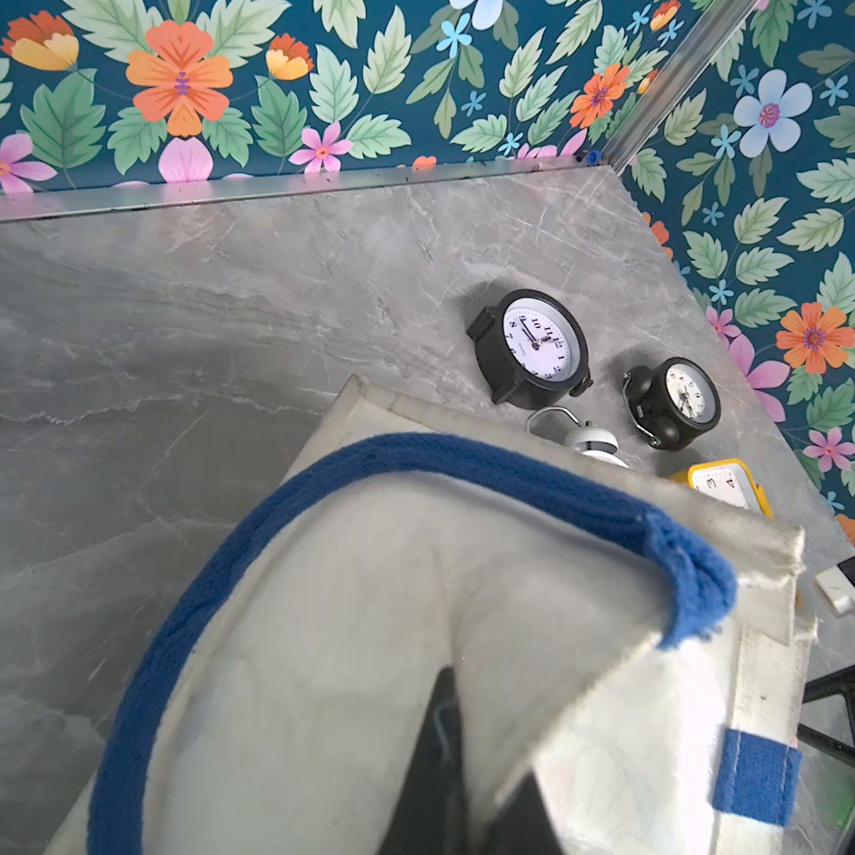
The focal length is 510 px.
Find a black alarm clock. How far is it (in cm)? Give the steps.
Location: (531, 351)
Opposite edges: (509, 292), (551, 404)
Size in the image = √((551 - 509)² + (404 - 292)²) = 120 px
Real size ≈ 10.7 cm
Distance from the camera = focal length · real size / size in the image = 510 · 10.7 / 120 = 45.5 cm
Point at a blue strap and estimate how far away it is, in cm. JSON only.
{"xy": [753, 781], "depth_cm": 22.7}
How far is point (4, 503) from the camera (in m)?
0.289
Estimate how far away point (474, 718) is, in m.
0.079
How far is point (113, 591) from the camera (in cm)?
29.4
